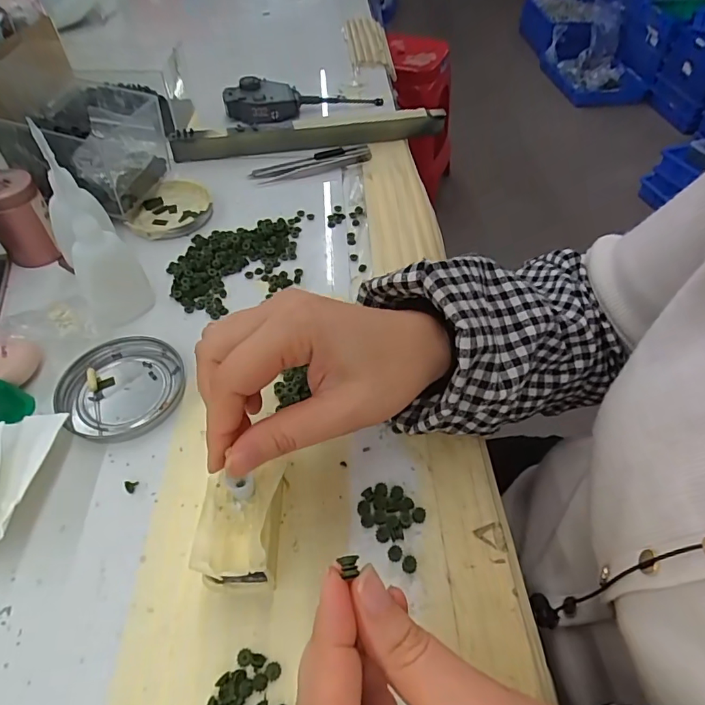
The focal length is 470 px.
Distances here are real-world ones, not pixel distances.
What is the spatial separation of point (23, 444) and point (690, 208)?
16.00 inches

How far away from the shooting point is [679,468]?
8.14 inches

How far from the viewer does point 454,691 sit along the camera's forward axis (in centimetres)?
14.2

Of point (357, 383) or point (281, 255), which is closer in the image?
point (357, 383)

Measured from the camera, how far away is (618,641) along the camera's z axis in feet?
0.86

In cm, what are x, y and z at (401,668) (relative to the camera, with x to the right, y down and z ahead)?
(1.5, 9.7, 14.5)

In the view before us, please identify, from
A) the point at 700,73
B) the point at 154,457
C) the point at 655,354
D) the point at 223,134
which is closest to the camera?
the point at 655,354

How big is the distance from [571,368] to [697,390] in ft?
0.32

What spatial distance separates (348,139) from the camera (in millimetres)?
524

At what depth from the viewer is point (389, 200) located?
46.1 cm

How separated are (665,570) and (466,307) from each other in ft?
0.46

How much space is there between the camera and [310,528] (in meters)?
0.26

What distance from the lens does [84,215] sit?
1.009 feet

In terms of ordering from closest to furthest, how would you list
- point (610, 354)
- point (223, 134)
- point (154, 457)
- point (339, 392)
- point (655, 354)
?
point (339, 392)
point (655, 354)
point (154, 457)
point (610, 354)
point (223, 134)

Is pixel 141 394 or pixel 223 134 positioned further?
pixel 223 134

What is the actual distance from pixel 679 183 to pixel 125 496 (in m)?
2.14

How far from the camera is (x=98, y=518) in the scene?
264 mm

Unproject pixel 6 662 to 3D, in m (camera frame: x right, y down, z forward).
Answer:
(-0.161, 0.145, 0.221)

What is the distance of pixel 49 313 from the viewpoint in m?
0.34

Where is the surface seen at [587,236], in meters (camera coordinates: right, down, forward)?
(1.222, -0.602, 2.458)

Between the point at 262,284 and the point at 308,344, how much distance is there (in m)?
0.19

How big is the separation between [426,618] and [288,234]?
0.32 meters

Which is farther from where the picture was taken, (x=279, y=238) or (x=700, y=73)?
(x=700, y=73)
